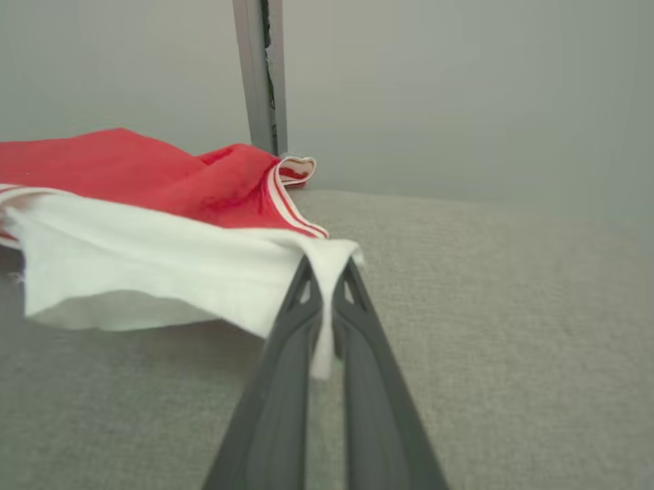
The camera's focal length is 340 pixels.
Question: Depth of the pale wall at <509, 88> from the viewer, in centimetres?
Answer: Around 45.7 centimetres

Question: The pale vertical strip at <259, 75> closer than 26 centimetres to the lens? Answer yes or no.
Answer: No

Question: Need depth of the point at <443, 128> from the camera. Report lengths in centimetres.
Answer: Around 51.0 centimetres

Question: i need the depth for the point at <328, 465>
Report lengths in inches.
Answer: Around 5.6 inches

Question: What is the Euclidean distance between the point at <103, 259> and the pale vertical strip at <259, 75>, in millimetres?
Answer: Around 456 millimetres

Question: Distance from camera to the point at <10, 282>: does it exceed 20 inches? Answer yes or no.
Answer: No

